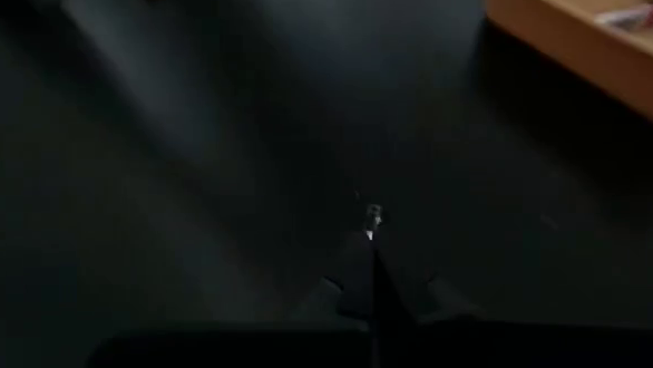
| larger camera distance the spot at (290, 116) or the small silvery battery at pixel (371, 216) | spot at (290, 116) |
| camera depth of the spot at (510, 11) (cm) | 17.4 |
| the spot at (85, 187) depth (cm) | 20.8 |
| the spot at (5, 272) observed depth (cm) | 18.8 |
